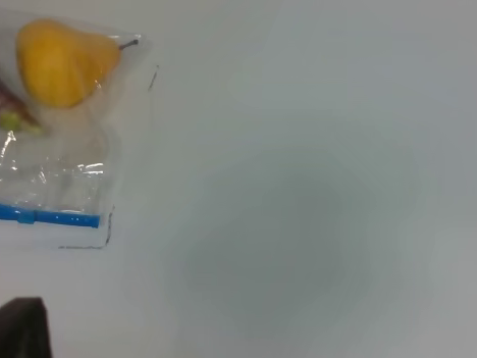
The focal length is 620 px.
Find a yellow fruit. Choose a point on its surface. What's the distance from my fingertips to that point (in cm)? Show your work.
Where the fingertips would meet: at (276, 335), depth ≈ 12.0 cm
Yellow fruit: at (65, 61), depth ≈ 50.0 cm
Ahead = object depth − fingertip depth = 50.0 − 12.0 = 38.0 cm
Right of the fingertips ≈ -16.1 cm
Down from the fingertips ≈ -12.5 cm
Total distance = √(ahead² + right² + down²) = √(38.0² + (-16.1)² + (-12.5)²) = 43.1 cm
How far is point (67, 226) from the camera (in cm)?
46.5
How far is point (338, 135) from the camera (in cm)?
53.3
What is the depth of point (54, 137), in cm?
52.3
